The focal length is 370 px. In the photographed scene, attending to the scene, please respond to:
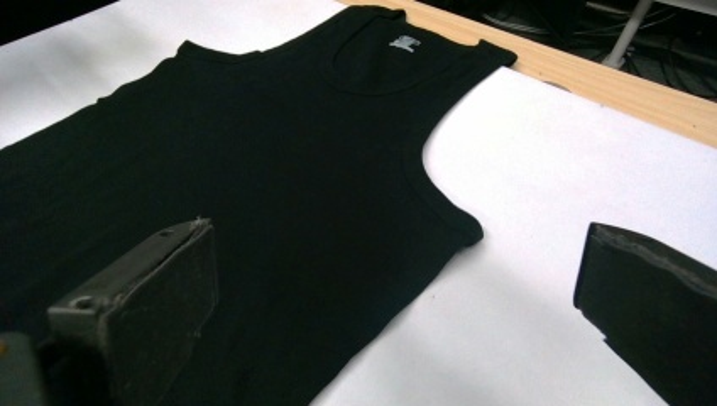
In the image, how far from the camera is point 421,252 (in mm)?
246

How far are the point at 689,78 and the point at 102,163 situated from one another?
178.2 cm

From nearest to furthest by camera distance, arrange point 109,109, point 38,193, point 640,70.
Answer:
point 38,193 < point 109,109 < point 640,70

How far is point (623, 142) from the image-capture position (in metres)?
0.295

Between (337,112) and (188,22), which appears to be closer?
(337,112)

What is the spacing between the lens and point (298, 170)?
0.982ft

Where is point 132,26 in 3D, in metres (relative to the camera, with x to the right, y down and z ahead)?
(-0.294, -0.233, 0.476)

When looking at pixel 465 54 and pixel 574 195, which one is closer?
pixel 574 195

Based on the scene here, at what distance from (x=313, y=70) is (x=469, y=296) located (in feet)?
0.906

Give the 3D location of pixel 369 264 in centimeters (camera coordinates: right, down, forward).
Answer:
(0.8, 4.0, 24.4)

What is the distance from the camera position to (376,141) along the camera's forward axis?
1.022ft

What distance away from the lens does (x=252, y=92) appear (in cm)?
36.8

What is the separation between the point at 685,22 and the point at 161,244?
1.943 meters

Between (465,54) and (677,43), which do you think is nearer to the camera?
(465,54)

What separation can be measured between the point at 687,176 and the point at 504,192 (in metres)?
0.135

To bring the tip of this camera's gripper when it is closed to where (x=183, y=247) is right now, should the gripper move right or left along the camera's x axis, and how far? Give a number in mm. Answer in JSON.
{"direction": "left", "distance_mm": 45}

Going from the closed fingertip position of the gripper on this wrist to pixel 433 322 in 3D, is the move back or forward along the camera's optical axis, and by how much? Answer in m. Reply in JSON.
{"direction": "forward", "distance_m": 0.108}

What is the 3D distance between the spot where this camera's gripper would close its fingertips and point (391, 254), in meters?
0.138

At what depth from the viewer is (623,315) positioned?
0.078 meters

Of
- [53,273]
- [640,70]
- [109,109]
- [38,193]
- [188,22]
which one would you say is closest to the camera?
[53,273]

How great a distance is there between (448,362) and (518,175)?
6.05 inches

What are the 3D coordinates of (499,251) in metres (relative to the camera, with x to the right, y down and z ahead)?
(0.095, 0.031, 0.245)

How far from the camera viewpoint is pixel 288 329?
0.726 ft

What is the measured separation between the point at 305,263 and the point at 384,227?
61 millimetres

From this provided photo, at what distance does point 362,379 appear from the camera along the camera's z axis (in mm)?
204

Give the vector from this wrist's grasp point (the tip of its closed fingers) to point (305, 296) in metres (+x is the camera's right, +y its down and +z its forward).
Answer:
(-0.042, 0.051, 0.121)

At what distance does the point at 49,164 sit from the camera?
326 mm
